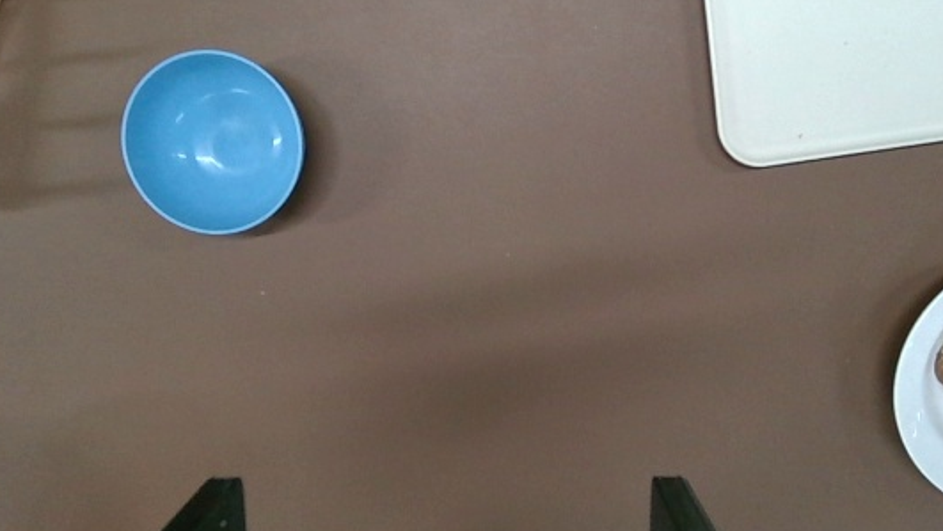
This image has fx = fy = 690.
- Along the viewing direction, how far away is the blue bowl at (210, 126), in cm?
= 55.0
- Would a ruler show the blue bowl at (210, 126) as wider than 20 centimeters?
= no
